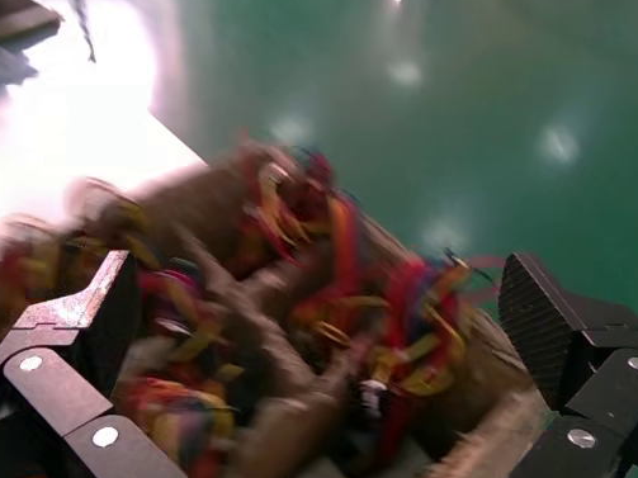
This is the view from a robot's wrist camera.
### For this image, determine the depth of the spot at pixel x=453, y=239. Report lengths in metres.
1.5m

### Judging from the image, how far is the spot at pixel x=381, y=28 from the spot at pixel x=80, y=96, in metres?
1.7m

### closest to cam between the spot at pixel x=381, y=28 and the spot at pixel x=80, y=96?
the spot at pixel x=80, y=96

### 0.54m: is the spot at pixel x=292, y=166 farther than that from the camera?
no

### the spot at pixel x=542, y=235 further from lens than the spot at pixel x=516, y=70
no

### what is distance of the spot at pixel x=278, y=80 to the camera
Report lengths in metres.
2.1m

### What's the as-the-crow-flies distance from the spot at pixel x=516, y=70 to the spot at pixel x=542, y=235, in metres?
0.9m

